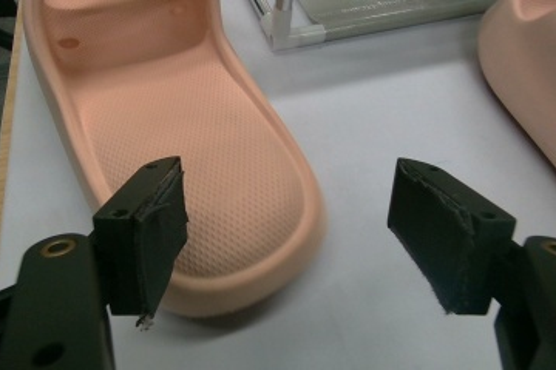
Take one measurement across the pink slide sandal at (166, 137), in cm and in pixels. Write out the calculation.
Actual span ≈ 8.5 cm
Opposite edges: (82, 184), (256, 88)
Span in pixels = √((256 − 82)² + (184 − 88)²) = 199 px
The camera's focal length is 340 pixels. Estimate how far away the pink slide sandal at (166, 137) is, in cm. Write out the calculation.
Depth = focal length × actual span / span in pixels = 340 × 8.5 / 199 = 14.5 cm
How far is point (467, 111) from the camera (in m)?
0.194
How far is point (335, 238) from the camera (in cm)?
15.1
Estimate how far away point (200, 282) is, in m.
0.112
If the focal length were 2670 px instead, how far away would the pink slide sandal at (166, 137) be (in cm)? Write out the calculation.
Depth = focal length × actual span / span in pixels = 2670 × 8.5 / 199 = 114.0 cm
